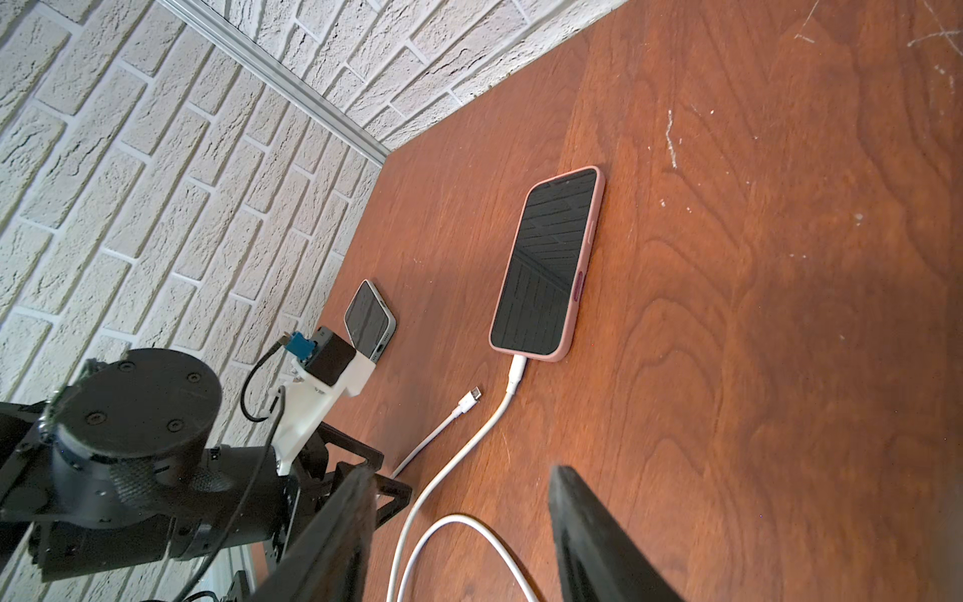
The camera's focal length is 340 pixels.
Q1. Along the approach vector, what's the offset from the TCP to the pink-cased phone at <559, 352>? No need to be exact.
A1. Roughly 130 millimetres

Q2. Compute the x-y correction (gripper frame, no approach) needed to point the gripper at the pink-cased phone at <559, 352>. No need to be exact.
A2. 64 millimetres right; 49 millimetres down

